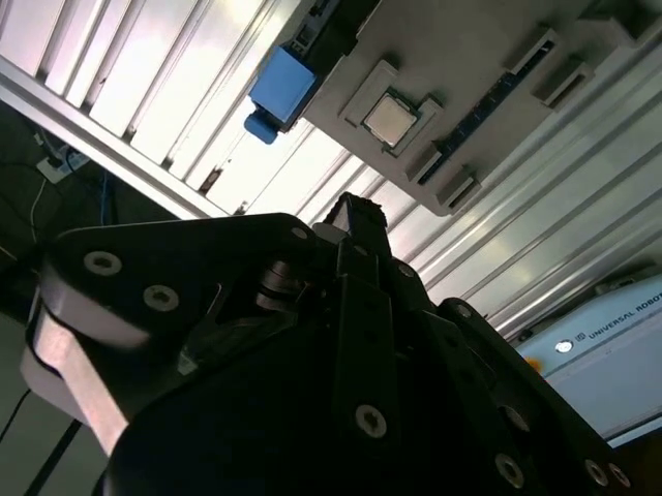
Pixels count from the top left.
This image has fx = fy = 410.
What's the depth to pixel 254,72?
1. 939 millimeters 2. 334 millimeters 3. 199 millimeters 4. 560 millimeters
2
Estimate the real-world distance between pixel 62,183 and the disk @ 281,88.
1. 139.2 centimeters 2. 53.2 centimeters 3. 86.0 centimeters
1
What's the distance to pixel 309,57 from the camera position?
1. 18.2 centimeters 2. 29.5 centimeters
1
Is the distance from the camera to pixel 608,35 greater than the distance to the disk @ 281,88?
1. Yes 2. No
1
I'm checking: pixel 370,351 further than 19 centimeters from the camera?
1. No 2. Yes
1
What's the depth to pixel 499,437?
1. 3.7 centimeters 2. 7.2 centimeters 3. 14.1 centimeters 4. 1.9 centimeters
2
